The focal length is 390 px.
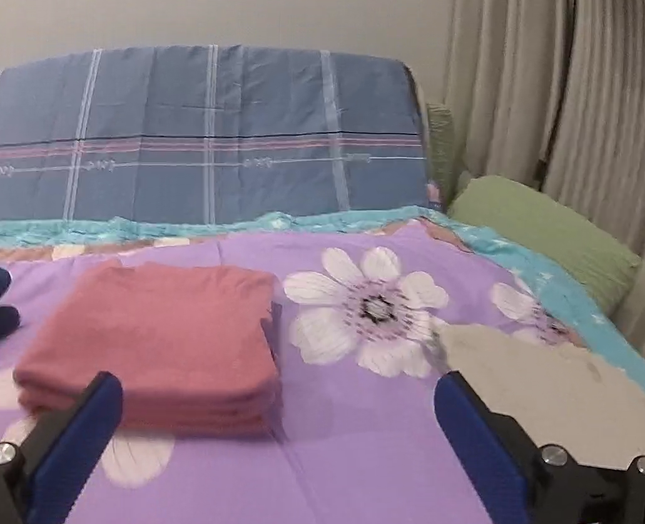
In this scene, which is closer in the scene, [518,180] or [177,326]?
[177,326]

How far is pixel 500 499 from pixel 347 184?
2.899 ft

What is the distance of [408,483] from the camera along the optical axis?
22.9 centimetres

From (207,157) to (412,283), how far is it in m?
0.555

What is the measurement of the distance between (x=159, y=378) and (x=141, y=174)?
0.647 m

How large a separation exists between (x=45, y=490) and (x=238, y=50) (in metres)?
1.052

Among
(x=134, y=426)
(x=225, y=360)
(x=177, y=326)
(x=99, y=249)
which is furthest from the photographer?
(x=99, y=249)

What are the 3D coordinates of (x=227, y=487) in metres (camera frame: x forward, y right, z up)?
(0.205, -0.056, -0.141)

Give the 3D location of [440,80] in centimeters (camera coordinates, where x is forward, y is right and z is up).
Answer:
(128.6, 45.6, 67.2)

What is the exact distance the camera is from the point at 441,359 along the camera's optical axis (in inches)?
17.08

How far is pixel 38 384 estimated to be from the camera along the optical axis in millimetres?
202

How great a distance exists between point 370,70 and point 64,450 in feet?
3.704

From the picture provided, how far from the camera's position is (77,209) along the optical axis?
0.687 metres

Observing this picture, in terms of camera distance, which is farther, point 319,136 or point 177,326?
point 319,136

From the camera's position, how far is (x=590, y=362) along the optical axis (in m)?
0.389

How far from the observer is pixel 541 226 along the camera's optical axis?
76.9 cm

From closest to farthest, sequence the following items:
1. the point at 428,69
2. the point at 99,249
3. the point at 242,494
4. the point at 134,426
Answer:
the point at 242,494
the point at 134,426
the point at 99,249
the point at 428,69

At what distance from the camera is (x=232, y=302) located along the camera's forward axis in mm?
409

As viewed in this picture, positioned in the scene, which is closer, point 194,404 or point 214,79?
point 194,404

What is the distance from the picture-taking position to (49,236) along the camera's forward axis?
622mm

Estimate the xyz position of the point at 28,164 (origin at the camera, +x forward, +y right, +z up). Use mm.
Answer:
(660, -654, 225)

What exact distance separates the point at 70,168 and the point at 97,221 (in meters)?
0.152

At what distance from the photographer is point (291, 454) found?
244 mm
